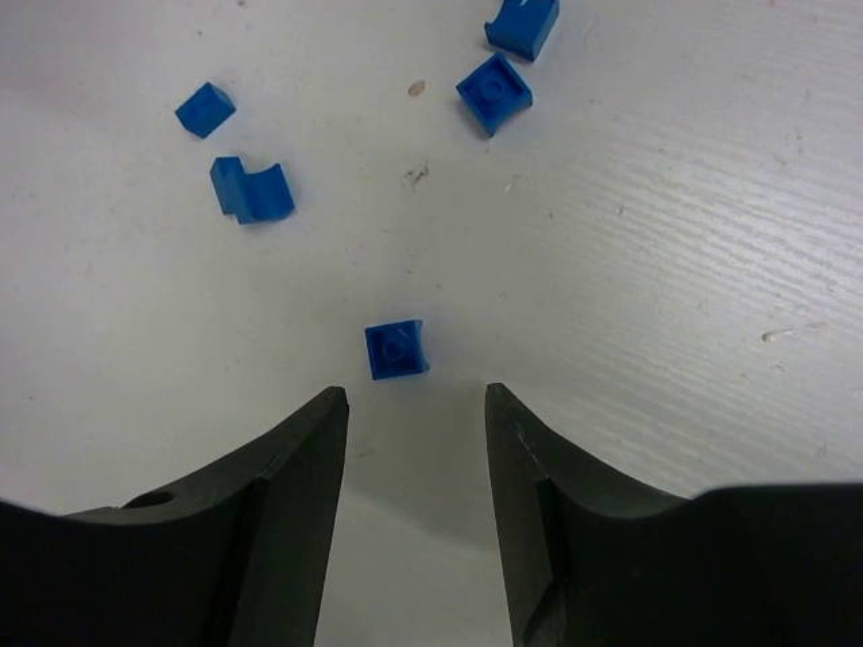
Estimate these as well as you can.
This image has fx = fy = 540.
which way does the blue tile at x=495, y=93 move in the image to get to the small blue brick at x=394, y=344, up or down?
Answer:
down
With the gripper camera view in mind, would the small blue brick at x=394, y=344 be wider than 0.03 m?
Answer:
no
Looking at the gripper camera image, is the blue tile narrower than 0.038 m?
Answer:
yes
